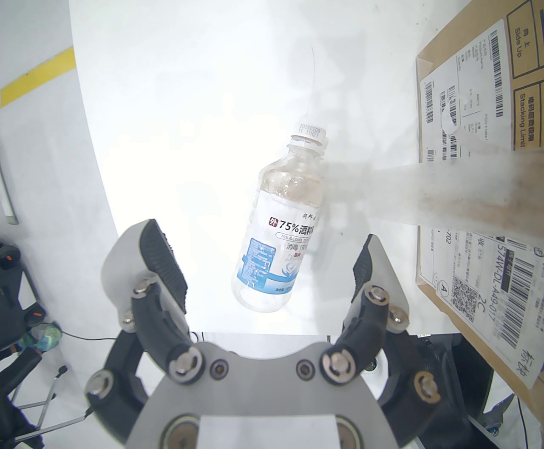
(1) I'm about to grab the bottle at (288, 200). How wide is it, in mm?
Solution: approximately 60 mm
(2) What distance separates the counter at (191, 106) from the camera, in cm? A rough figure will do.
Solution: approximately 22 cm
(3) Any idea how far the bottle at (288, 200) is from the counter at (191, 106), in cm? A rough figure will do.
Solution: approximately 16 cm
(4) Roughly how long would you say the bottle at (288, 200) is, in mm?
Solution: approximately 174 mm
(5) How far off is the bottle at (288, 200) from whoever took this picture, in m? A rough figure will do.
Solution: approximately 0.17 m
